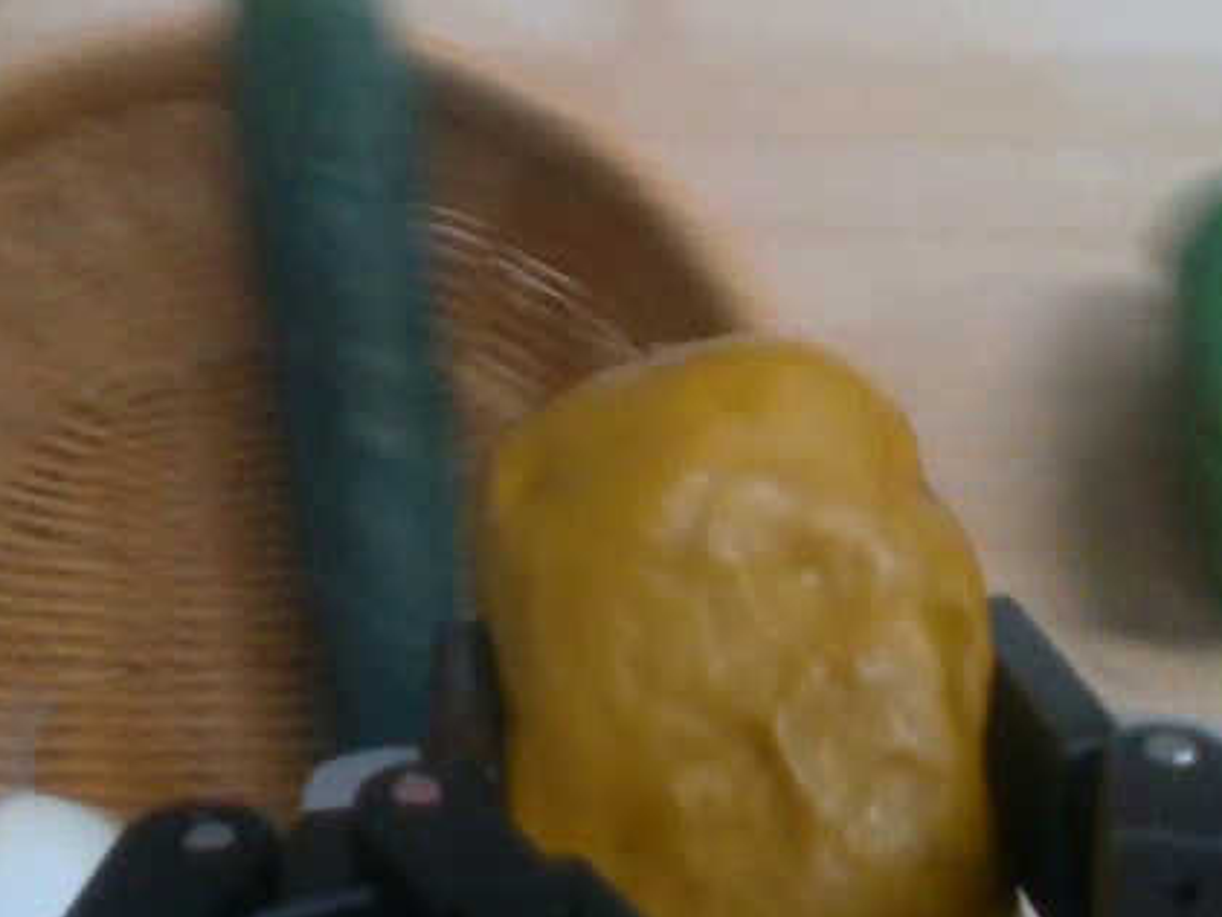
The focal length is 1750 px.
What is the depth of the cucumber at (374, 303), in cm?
36.9
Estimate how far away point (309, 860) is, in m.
0.135
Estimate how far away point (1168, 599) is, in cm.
36.0
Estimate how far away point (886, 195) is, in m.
0.403
